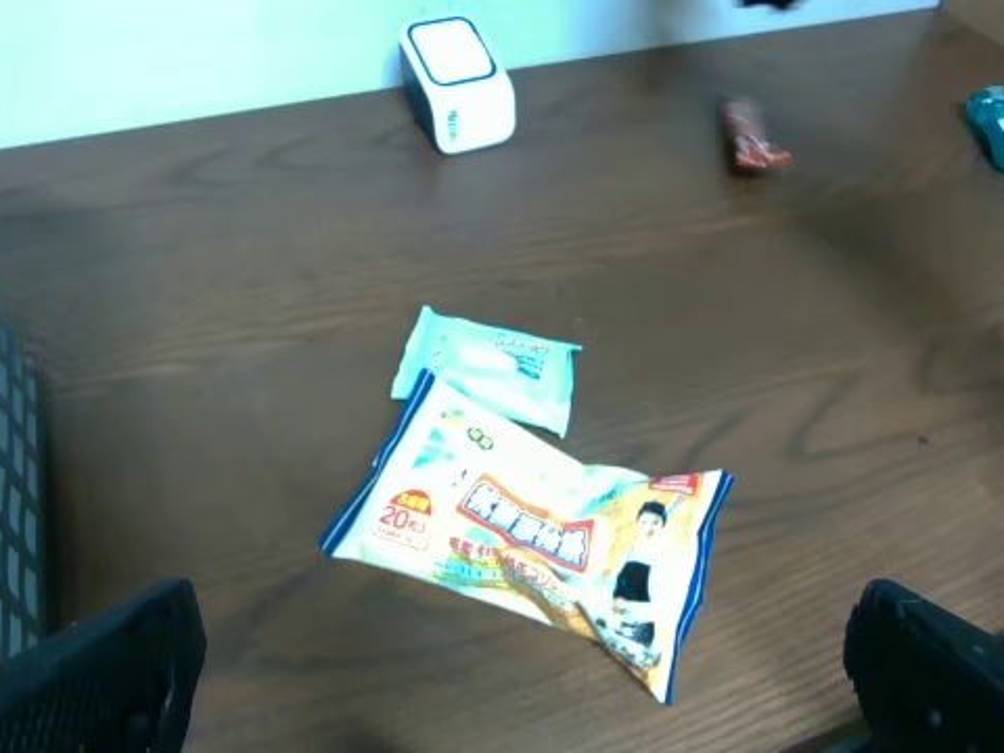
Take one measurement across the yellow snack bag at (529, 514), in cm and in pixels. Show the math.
True span ≈ 21.8 cm
Edges: (384, 450), (702, 590)
Span in pixels = sqrt((702 - 384)^2 + (590 - 450)^2) = 347 px
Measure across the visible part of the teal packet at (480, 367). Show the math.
True span ≈ 12.9 cm
Edges: (404, 350), (571, 389)
Span in pixels = sqrt((571 - 404)^2 + (389 - 350)^2) = 171 px
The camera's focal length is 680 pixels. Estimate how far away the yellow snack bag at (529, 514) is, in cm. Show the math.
Depth = focal length * true span / span in pixels = 680 * 21.8 / 347 = 42.7 cm
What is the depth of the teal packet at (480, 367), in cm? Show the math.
Depth = focal length * true span / span in pixels = 680 * 12.9 / 171 = 51.3 cm
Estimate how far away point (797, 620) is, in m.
0.410
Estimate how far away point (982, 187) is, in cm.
71.2
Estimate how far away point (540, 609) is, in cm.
40.1
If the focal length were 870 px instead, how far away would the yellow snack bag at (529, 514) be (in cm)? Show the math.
Depth = focal length * true span / span in pixels = 870 * 21.8 / 347 = 54.7 cm
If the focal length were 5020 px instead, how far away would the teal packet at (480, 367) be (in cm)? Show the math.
Depth = focal length * true span / span in pixels = 5020 * 12.9 / 171 = 378.7 cm
